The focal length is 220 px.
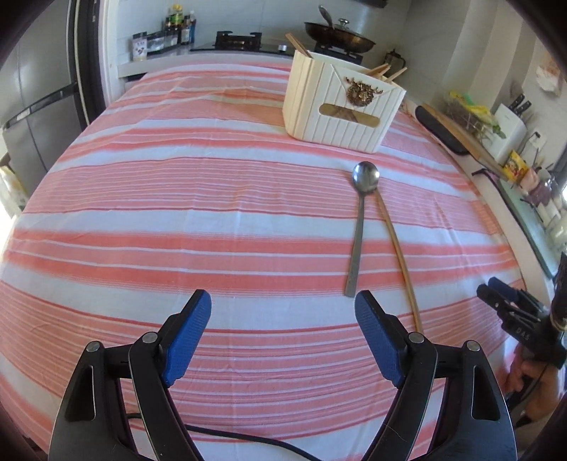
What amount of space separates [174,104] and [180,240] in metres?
0.315

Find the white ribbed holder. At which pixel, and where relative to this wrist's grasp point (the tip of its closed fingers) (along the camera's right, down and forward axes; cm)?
(340, 103), offset (8.0, -21.3, 12.0)

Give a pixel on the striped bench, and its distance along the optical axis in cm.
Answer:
(177, 184), 20.8 cm

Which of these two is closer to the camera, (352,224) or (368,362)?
(368,362)

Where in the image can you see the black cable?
(249, 437)

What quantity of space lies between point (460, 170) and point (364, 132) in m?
0.349

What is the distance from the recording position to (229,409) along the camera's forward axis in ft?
0.343

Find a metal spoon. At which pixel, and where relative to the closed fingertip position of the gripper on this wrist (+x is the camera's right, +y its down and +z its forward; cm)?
(360, 227), offset (8.2, -4.3, 8.7)

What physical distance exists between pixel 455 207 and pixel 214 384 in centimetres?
42.3

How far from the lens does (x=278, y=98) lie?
0.392 meters

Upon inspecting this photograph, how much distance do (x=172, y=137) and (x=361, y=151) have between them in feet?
0.943

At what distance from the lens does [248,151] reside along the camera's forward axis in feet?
0.854

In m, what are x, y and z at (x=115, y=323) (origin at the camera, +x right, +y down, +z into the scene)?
(-0.123, 0.066, 0.119)

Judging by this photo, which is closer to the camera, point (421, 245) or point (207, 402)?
point (207, 402)

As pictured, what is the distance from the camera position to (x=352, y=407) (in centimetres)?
11.4

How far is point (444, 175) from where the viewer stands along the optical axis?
0.357 m

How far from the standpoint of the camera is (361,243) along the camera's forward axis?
8.09 inches

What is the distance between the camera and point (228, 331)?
137mm

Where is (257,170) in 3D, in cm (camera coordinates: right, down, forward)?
(-2.7, -7.3, 24.1)

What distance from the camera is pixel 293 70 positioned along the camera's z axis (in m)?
0.272

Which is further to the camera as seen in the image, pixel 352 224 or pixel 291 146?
pixel 291 146
